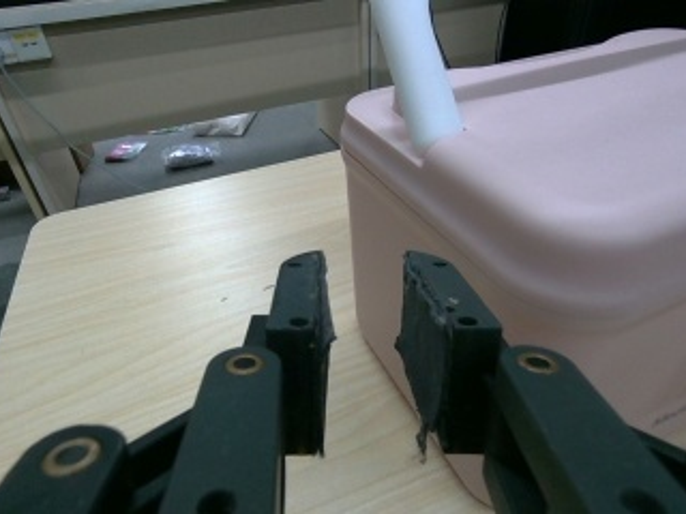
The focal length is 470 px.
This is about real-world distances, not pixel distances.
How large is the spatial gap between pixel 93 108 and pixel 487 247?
1.584 metres

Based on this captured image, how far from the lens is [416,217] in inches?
7.31

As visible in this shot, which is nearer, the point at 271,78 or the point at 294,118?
the point at 271,78

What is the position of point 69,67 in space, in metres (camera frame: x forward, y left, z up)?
(1.333, 0.806, 0.559)

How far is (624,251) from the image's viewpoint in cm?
12.6

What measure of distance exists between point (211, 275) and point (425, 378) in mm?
297

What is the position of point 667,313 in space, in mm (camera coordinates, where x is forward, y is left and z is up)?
(147, -101, -18)

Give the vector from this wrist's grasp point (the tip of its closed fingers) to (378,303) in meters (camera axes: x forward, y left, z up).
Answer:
(0.138, -0.014, -0.017)

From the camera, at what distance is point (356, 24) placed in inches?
61.16

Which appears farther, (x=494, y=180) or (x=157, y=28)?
(x=157, y=28)

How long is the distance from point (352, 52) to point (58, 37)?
90.2cm

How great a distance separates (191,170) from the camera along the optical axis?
1999 millimetres

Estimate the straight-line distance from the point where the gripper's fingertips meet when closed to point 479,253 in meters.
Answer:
0.053

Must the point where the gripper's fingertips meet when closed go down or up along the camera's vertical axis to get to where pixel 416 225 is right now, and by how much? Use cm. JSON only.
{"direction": "up", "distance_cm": 2.0}

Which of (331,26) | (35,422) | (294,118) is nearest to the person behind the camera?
(35,422)

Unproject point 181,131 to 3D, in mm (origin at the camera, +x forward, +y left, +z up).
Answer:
(2377, 839, 650)

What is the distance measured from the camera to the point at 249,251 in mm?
380

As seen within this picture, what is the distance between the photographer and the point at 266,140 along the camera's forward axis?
2240mm

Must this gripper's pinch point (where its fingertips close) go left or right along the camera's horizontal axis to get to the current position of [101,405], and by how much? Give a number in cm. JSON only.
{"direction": "left", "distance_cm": 14.4}

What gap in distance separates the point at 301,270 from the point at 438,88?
0.107 m

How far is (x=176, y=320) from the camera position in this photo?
31.7 centimetres

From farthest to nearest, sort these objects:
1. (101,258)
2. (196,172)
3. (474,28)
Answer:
(196,172), (474,28), (101,258)

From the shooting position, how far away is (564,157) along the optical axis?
0.153 m

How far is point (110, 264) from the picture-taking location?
0.374 meters

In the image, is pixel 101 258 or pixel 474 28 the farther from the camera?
pixel 474 28

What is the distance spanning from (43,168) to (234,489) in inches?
71.57

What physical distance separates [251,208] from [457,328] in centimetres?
38.4
